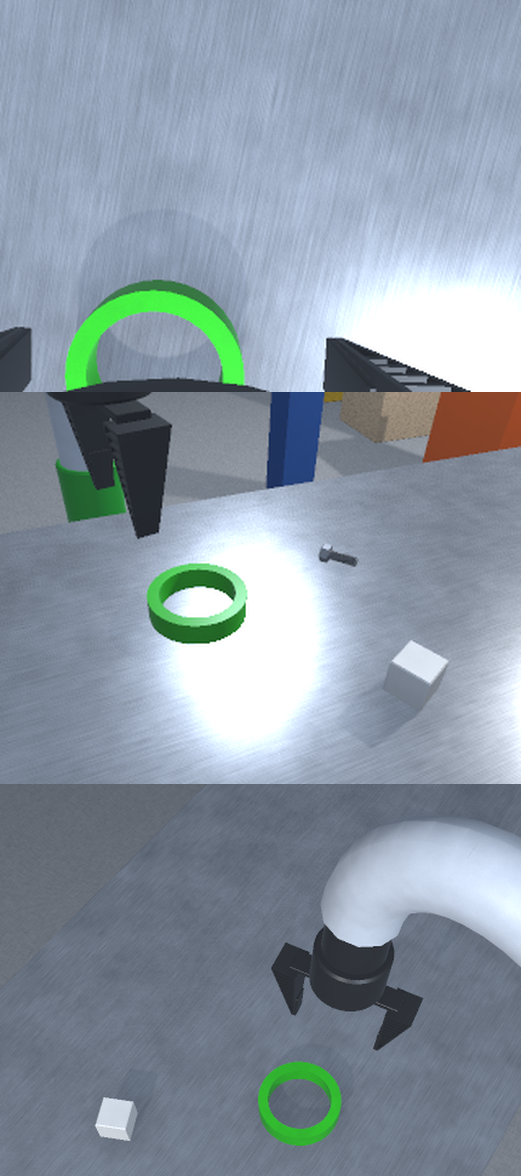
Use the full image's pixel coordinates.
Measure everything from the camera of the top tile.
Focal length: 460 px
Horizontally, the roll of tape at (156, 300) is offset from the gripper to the left.
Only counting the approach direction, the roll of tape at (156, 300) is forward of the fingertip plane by ten centimetres.
